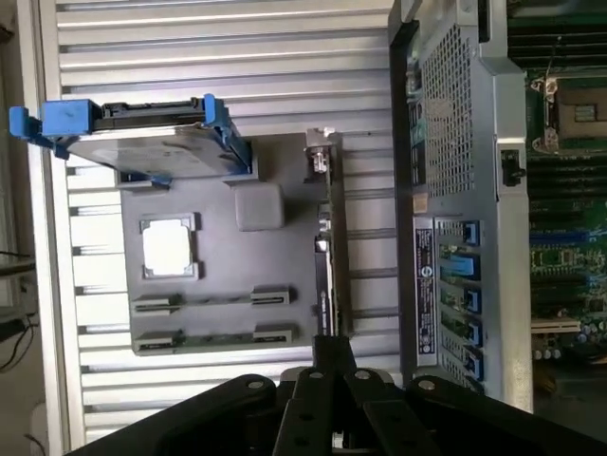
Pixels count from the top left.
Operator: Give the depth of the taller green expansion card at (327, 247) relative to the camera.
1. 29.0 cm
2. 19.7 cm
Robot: 1
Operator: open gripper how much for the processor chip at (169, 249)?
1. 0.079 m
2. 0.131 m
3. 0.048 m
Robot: 3
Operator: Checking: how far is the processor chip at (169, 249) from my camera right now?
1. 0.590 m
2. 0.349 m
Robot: 2
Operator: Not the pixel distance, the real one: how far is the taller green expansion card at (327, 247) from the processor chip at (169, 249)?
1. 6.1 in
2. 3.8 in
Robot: 1
